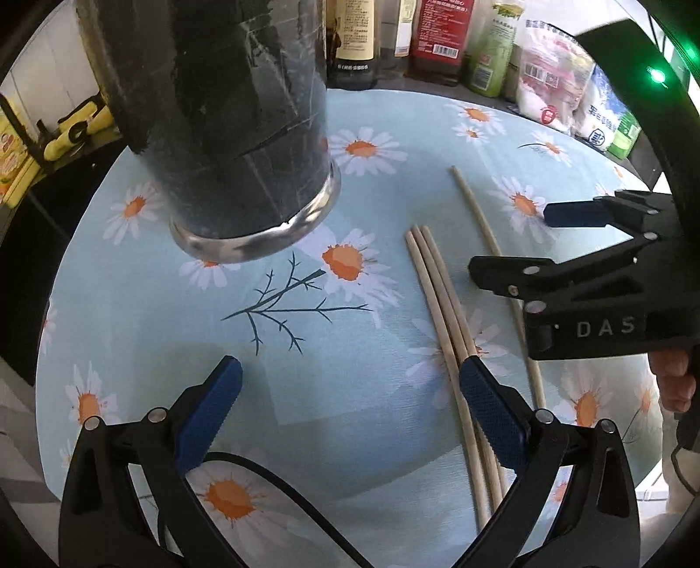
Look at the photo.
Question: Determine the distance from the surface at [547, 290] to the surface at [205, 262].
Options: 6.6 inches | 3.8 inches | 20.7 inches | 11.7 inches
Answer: 6.6 inches

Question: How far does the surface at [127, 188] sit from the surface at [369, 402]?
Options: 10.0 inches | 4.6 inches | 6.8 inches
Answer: 10.0 inches

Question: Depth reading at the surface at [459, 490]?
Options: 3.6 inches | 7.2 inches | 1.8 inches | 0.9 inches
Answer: 3.6 inches

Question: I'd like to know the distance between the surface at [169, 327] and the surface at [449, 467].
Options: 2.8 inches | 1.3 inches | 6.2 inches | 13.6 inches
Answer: 6.2 inches

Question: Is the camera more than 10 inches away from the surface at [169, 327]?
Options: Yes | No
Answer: No

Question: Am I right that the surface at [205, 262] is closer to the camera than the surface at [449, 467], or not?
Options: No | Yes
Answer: No

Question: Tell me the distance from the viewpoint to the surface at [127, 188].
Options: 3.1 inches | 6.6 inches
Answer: 6.6 inches

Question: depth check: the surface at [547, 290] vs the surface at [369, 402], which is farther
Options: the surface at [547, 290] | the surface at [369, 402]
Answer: the surface at [369, 402]

